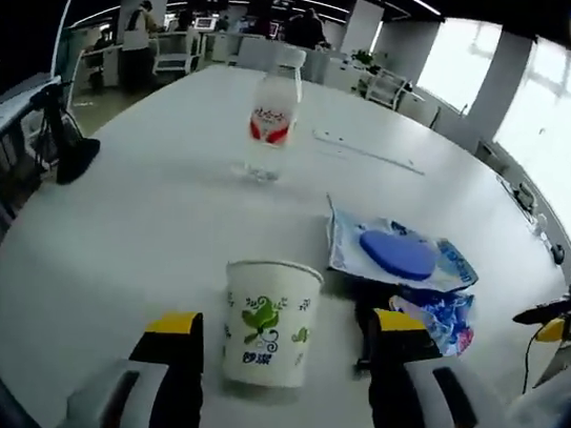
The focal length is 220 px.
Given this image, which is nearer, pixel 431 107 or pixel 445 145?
pixel 445 145

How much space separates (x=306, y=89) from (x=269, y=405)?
0.862 m

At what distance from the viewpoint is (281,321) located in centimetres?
12.2

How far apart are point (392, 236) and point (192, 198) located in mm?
256

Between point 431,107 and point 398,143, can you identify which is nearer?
point 398,143

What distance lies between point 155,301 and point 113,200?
0.150 meters

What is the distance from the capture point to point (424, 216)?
34.1cm

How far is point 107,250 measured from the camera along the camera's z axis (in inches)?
6.81

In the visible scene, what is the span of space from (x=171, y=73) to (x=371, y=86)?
8.827 ft

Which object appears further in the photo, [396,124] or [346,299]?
[396,124]

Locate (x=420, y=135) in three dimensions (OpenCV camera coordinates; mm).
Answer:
(544, -320, 740)

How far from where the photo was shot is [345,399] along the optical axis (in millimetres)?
133

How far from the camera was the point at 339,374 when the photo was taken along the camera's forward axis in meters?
0.149

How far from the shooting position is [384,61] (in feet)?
14.325

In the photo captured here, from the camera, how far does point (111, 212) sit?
20.4cm

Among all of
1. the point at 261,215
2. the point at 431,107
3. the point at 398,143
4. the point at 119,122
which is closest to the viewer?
the point at 261,215

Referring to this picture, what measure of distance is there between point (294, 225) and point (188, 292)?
0.139 meters

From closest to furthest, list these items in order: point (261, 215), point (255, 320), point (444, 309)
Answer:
point (255, 320), point (444, 309), point (261, 215)

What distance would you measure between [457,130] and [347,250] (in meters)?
3.353

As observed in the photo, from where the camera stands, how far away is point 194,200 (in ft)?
0.817

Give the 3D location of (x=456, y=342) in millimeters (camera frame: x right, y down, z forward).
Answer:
(203, 151, 170)

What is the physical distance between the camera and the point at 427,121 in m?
2.794

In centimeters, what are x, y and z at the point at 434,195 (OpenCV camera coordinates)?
(32.8, -4.2, 40.9)
